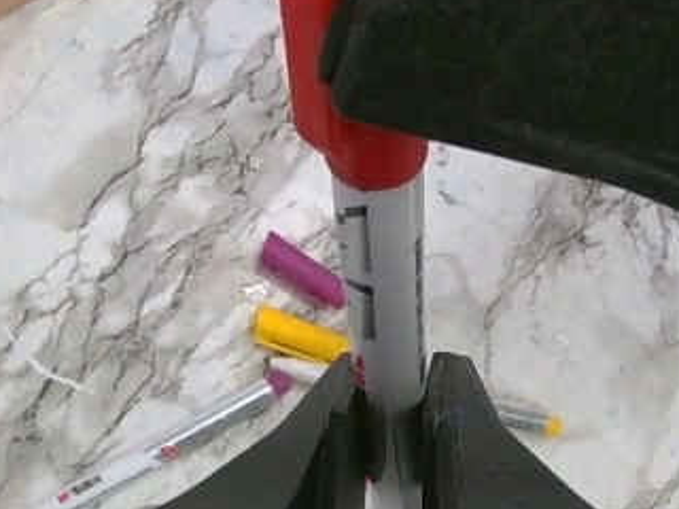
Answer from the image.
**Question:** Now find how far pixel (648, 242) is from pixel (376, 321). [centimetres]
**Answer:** My estimate is 33.6 cm.

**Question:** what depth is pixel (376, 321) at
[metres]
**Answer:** 0.103 m or so.

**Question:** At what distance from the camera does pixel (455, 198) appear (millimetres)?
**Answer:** About 379 mm.

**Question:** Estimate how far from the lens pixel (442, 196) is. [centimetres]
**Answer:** Roughly 37.7 cm from the viewpoint.

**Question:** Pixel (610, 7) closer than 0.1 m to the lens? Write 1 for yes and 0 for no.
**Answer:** 1

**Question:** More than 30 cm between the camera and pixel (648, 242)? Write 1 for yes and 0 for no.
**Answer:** 1

